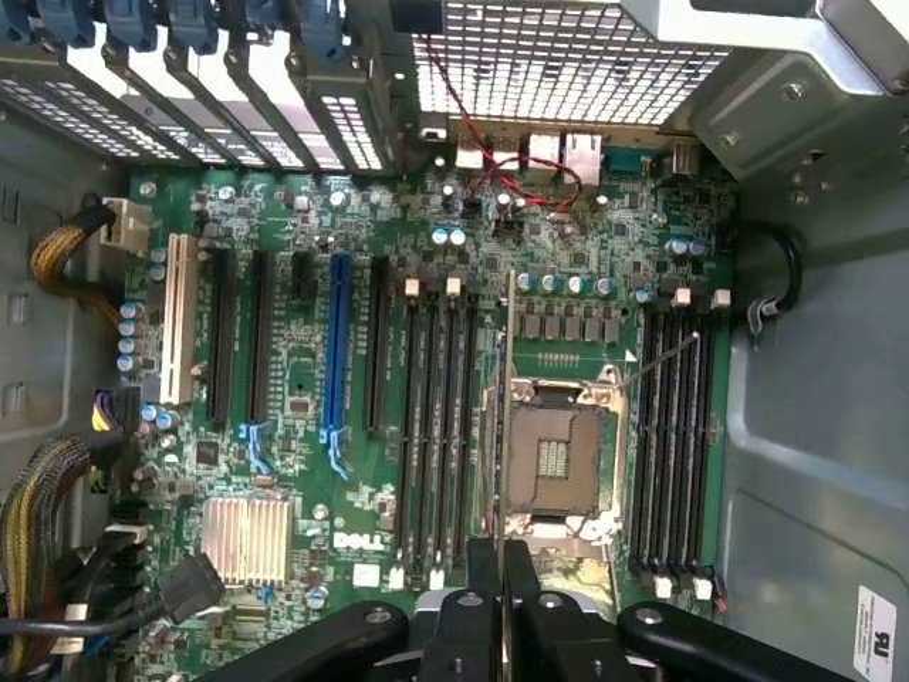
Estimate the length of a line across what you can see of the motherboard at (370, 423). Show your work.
Actual size ~ 30.1 cm
Endpoints: (143, 426), (722, 420)
Size in the image = sqrt((722 - 143)**2 + (426 - 420)**2) = 579 px
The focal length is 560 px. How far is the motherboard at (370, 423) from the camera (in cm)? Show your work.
Depth = focal length * actual size / size in the image = 560 * 30.1 / 579 = 29.1 cm
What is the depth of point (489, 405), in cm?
29.5
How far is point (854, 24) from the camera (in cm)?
15.4
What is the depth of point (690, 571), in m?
0.29
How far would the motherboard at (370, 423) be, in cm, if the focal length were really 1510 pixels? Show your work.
Depth = focal length * actual size / size in the image = 1510 * 30.1 / 579 = 78.5 cm
